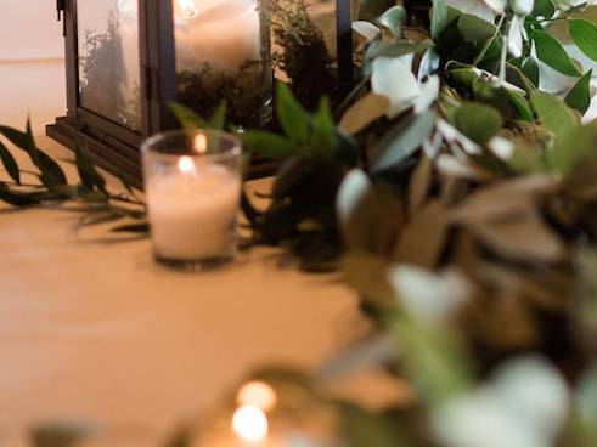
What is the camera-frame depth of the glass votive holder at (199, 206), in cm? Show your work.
Edges: (192, 130), (192, 265)
Physical size parallel to the image plane ≈ 6.8 cm
Size in pixels = 265 - 130 = 135 px
Focal length ≈ 3010 px
Distance from the camera = focal length × physical size / size in pixels = 3010 × 6.8 / 135 = 151.6 cm
